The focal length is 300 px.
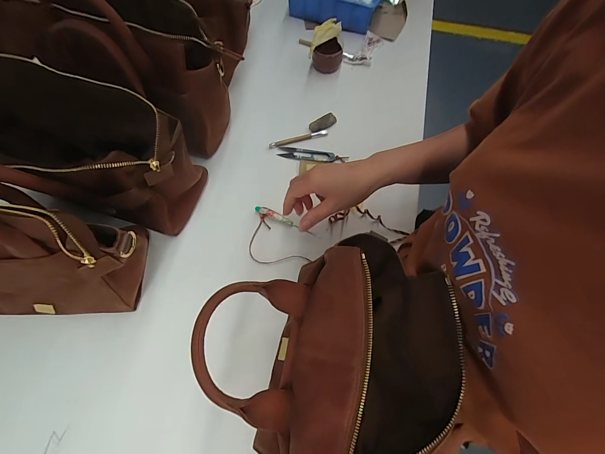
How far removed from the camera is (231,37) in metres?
0.571

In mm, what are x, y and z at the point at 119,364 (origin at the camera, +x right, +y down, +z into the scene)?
(-273, 205, 455)

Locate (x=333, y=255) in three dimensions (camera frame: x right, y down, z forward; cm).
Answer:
(3.1, 2.9, 30.5)

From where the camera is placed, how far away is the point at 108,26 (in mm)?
359

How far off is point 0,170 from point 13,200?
0.031 m

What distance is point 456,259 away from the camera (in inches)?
9.71

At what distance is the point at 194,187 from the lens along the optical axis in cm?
48.9

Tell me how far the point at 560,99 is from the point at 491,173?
6.1cm

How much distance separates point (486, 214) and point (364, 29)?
631 mm

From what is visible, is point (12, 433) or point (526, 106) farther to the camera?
point (12, 433)

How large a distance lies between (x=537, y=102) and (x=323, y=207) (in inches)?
9.40

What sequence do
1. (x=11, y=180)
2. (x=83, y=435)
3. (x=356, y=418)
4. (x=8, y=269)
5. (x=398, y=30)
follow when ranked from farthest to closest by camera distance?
(x=398, y=30) > (x=83, y=435) > (x=8, y=269) > (x=11, y=180) > (x=356, y=418)

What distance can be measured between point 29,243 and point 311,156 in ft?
1.329

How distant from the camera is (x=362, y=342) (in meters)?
0.291

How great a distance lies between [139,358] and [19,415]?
0.183m

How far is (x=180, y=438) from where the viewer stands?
0.423 metres

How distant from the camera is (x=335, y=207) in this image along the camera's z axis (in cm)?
39.4

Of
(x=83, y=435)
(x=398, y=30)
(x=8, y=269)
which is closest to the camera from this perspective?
(x=8, y=269)

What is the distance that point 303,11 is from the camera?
2.208ft

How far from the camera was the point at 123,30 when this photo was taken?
364 mm

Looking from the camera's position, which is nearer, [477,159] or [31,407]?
[477,159]

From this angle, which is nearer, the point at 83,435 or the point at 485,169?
the point at 485,169

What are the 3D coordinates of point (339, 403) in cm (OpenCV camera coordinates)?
(3.4, 16.0, 27.6)
